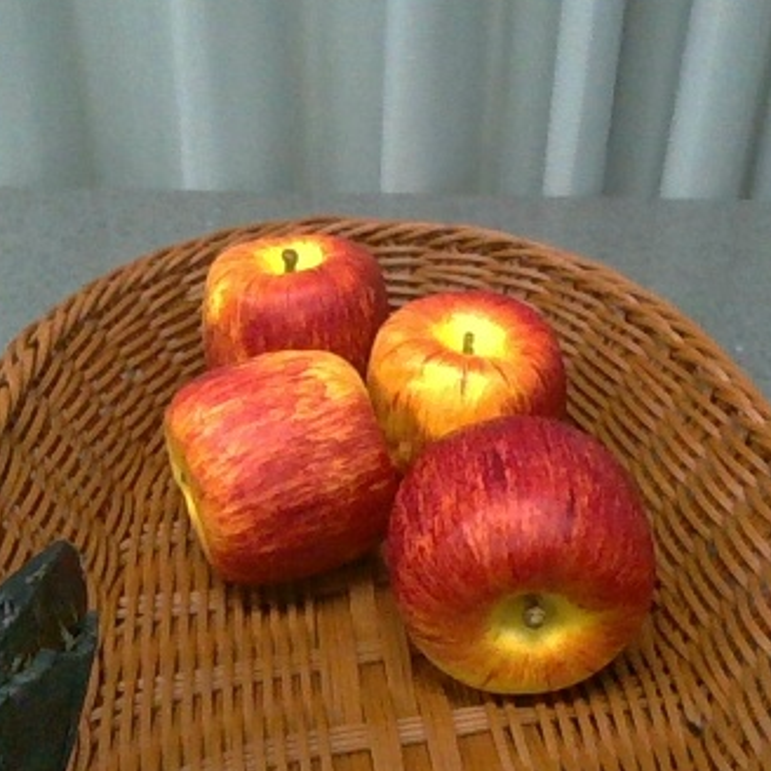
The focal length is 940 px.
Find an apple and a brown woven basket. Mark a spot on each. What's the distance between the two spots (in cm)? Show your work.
Apple: pixel (523, 551), depth ≈ 22.0 cm
Brown woven basket: pixel (271, 753), depth ≈ 24.0 cm
Offset in the image plane ≈ 8.3 cm
Depth offset = 24.0 - 22.0 = 2.0 cm
Total distance = √(offset in the image plane² + depth offset²) = √(8.3² + 2.0²) = 8.5 cm
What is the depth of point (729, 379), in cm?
29.3
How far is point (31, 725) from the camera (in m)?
0.084
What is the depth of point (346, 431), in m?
0.265
